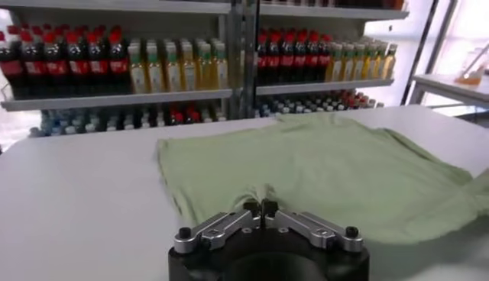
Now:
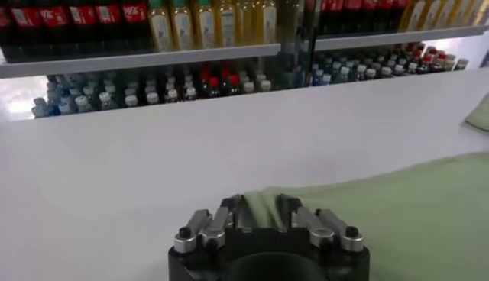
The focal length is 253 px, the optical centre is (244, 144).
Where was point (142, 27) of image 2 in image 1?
[124, 76]
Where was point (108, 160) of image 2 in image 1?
[93, 156]
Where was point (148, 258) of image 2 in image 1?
[111, 193]
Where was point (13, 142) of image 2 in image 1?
[36, 147]
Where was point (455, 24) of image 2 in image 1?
[368, 77]
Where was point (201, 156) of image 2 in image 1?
[147, 154]
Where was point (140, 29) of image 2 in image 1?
[122, 77]
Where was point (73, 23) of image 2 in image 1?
[71, 72]
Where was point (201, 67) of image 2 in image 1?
[170, 106]
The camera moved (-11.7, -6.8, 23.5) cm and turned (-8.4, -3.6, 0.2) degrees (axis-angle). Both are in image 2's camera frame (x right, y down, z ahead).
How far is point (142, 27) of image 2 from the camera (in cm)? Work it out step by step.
Same point in image 1: (124, 76)
Lens distortion: small
With the camera's turn undone = (124, 76) rotated by (8.4, 3.6, -0.2) degrees = (137, 37)
Shift in y = 37 − 27 = 10 px
Pixels from centre = 37 − 144 = -107 px
Depth = (focal length × move down − pixels from centre × move ahead) / shift = (253 × (-6.8) − (-107) × 23.5) / 10 = (-1720.4 − (-2514.5)) / 10 = 794.1 / 10 = 79.4 cm
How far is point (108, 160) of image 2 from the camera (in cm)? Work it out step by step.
Same point in image 1: (93, 156)
Lens distortion: small
With the camera's turn undone = (93, 156) rotated by (8.4, 3.6, -0.2) degrees = (113, 120)
Shift in y = 120 − 160 = -40 px
Pixels from centre = 120 − 144 = -24 px
Depth = (focal length × move down − pixels from centre × move ahead) / shift = (253 × (-6.8) − (-24) × 23.5) / (-40) = (-1720.4 − (-564)) / (-40) = -1156.4 / (-40) = 28.9 cm
